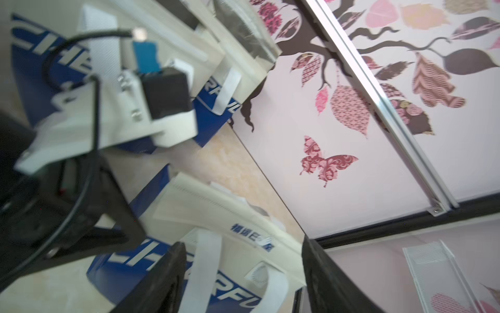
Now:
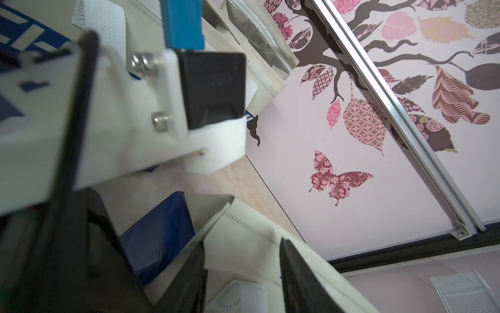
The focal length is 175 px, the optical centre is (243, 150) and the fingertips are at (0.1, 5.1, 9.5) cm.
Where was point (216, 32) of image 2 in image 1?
[192, 35]
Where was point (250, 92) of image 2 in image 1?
[233, 81]
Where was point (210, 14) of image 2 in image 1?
[191, 16]
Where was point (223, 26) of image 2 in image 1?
[202, 25]
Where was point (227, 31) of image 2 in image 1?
[206, 30]
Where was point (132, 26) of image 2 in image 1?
[125, 42]
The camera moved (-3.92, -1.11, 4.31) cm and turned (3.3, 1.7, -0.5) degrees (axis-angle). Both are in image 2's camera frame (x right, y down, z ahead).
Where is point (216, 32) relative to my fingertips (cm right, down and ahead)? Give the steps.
In image 1: (192, 35)
Lens distortion: small
With the camera's turn undone = (192, 35) rotated by (-3.3, -1.7, 0.5) degrees = (189, 48)
Disparity in x = 189 - 216 = -27 px
Pixels from centre = 189 - 243 = -54 px
Depth = (focal length * move right - pixels from centre * move ahead) / disparity = (175 * (-3.92) - (-54) * 4.31) / (-27) = (-686 - (-232.74)) / (-27) = -453.26 / (-27) = 16.8 cm
Right of the camera ≈ -2.7 cm
Down from the camera ≈ -10.5 cm
Offset = (right, down, depth) - fingertips = (-2.7, -10.5, 16.8) - (0.1, 5.1, 9.5) = (-2.8, -15.6, 7.3) cm
Between the fingers? no
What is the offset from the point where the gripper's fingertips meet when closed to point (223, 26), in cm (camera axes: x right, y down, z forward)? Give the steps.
In image 1: (202, 25)
Lens distortion: small
With the camera's turn undone = (202, 25) rotated by (-3.3, -1.7, 0.5) degrees = (199, 38)
Disparity in x = 199 - 223 = -24 px
Pixels from centre = 199 - 243 = -44 px
Depth = (focal length * move right - pixels from centre * move ahead) / disparity = (175 * (-3.92) - (-44) * 4.31) / (-24) = (-686 - (-189.64)) / (-24) = -496.36 / (-24) = 20.7 cm
Right of the camera ≈ -2.4 cm
Down from the camera ≈ -13.7 cm
Offset = (right, down, depth) - fingertips = (-2.4, -13.7, 20.7) - (0.1, 5.1, 9.5) = (-2.5, -18.8, 11.2) cm
Between the fingers? no
